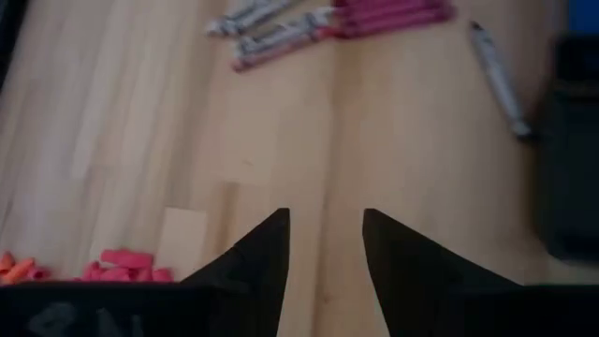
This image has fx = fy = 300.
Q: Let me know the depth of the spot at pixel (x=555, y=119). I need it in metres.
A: 0.146m
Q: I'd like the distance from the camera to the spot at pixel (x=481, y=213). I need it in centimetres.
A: 19.1cm
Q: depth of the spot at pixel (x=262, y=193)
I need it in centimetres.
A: 23.1cm
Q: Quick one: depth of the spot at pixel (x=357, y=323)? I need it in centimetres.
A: 19.5cm
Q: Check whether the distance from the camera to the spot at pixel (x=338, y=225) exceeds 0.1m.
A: yes
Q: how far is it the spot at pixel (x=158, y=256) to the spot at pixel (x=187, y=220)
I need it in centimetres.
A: 3.8cm
